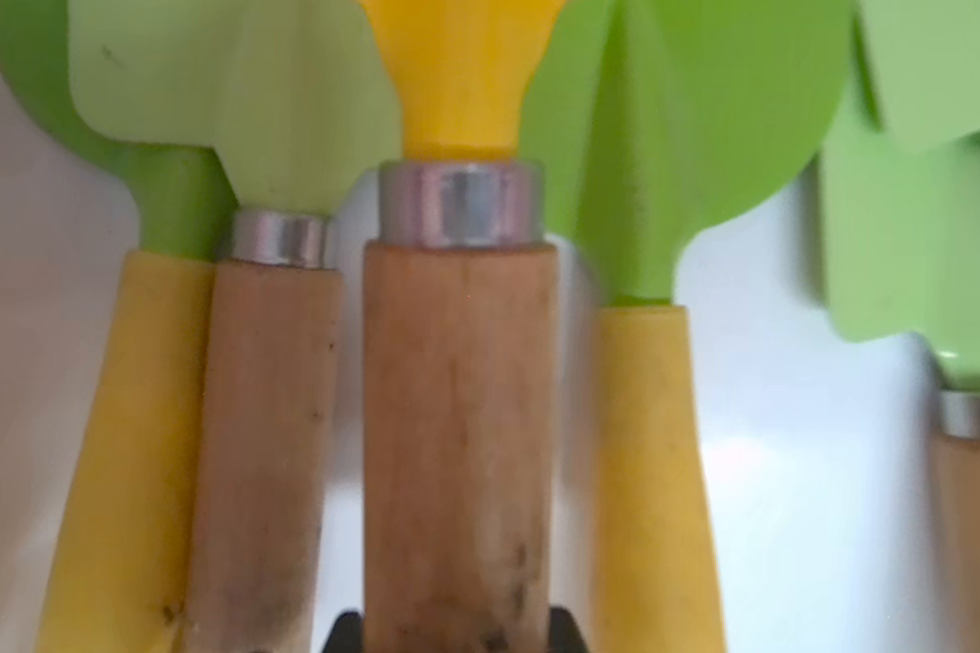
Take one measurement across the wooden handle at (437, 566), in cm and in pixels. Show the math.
True span: about 1.9 cm
Edge pixels: (366, 566), (546, 566)
Apparent span = 546 - 366 = 180 px
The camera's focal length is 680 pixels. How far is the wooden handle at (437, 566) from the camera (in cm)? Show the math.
Depth = focal length * true span / apparent span = 680 * 1.9 / 180 = 7.2 cm
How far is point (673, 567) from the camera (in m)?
0.114
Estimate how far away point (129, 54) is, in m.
0.109
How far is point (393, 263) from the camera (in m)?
0.068
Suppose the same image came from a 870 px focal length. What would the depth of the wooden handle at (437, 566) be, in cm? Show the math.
Depth = focal length * true span / apparent span = 870 * 1.9 / 180 = 9.2 cm
